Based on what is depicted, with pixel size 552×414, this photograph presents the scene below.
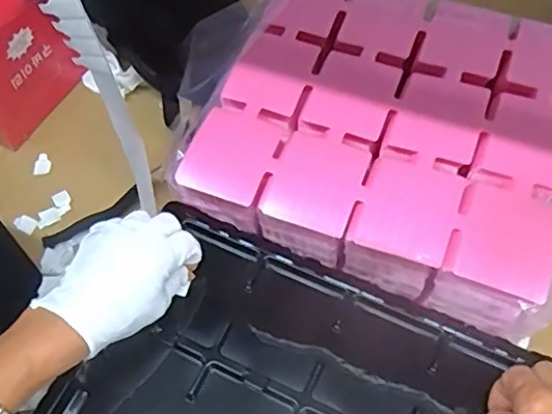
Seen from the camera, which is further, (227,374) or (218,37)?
(218,37)

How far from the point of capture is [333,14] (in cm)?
62.8

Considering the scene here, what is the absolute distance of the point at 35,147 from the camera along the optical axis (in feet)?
2.416

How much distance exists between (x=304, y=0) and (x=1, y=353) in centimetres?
44.7

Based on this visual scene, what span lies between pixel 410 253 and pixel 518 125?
0.520 feet

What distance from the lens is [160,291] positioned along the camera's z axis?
45.7 centimetres

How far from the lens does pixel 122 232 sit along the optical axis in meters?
0.480

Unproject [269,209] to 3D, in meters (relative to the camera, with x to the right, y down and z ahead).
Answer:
(-0.006, 0.002, 0.535)

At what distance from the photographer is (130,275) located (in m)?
0.453

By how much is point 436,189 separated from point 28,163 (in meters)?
0.485

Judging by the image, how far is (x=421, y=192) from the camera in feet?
1.739

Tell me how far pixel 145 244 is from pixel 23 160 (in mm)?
339

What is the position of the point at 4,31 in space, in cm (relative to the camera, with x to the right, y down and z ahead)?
(-28.5, -18.4, 62.6)

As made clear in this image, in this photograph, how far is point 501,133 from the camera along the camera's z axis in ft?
1.821

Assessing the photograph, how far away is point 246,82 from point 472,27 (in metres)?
0.226

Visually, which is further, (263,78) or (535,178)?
(263,78)

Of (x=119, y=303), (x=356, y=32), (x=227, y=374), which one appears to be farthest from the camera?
(x=356, y=32)

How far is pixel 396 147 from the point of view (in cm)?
55.9

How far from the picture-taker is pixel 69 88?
0.757m

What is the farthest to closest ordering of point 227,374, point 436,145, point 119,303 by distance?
point 436,145
point 227,374
point 119,303

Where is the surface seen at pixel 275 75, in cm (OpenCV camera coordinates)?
(-0.1, -12.7, 59.5)

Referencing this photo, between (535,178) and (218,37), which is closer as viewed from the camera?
(535,178)

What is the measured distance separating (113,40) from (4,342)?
19.19 inches
